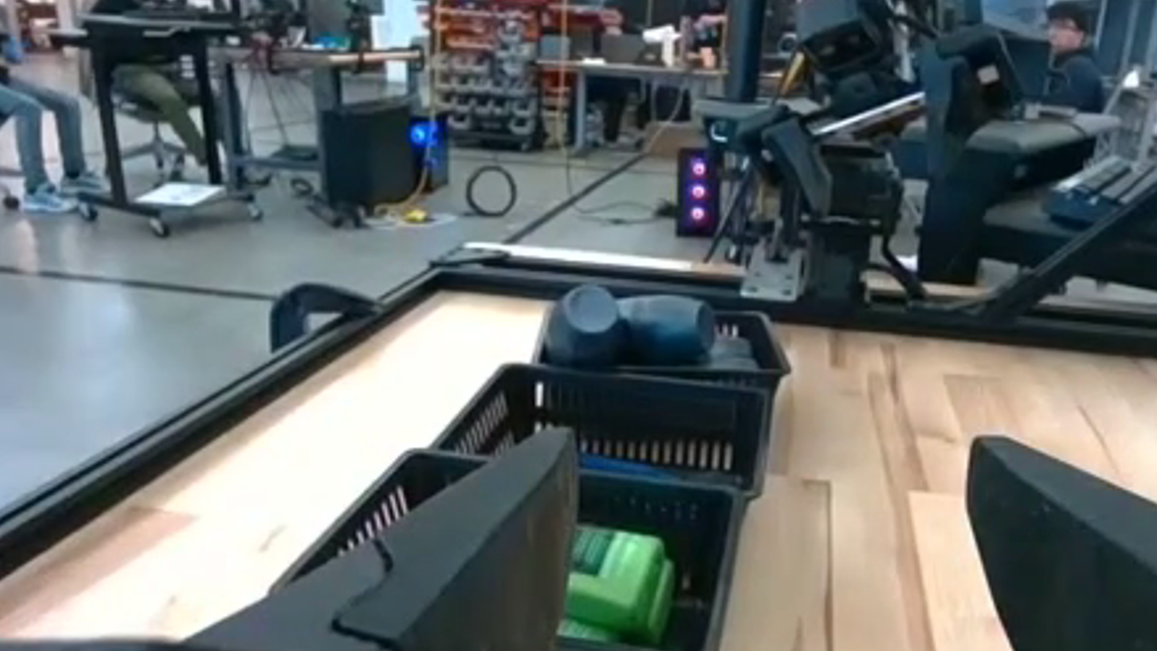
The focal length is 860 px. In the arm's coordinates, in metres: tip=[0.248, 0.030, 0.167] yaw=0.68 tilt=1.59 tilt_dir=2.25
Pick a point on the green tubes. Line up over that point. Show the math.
Green tubes: pixel (620, 583)
Going straight down, the gripper lands: below the image
Gap right in the image ≈ -0.028 m
Gap up in the image ≈ 0.139 m
Image right, in the arm's axes = (cos(yaw), sin(yaw)) = (cos(0.68), sin(0.68)) = (0.778, 0.629)
Image up, in the arm's axes = (-sin(yaw), cos(yaw)) = (-0.629, 0.778)
Move = gap right × image right + gap up × image up = -0.028 × (0.778, 0.629) + 0.139 × (-0.629, 0.778) = (-0.109, 0.091) m
Target = tip + move = (0.248, 0.030) + (-0.109, 0.091) = (0.139, 0.121) m
Distance to move = √((-0.109)² + 0.091²) = 0.142 m
Already lined up (within 0.02 m)? 0.142 ≥ 0.02, so no
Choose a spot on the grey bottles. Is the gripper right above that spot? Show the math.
Grey bottles: pixel (633, 330)
Going straight down, the gripper lands: below the image
Gap right in the image ≈ -0.040 m
Gap up in the image ≈ 0.355 m
Image right, in the arm's axes = (cos(yaw), sin(yaw)) = (cos(0.68), sin(0.68)) = (0.778, 0.629)
Image up, in the arm's axes = (-sin(yaw), cos(yaw)) = (-0.629, 0.778)
Move = gap right × image right + gap up × image up = -0.040 × (0.778, 0.629) + 0.355 × (-0.629, 0.778) = (-0.254, 0.251) m
Target = tip + move = (0.248, 0.030) + (-0.254, 0.251) = (-0.006, 0.281) m
Distance to move = √((-0.254)² + 0.251²) = 0.357 m
Lined up (within 0.02 m)? 0.357 ≥ 0.02, so no
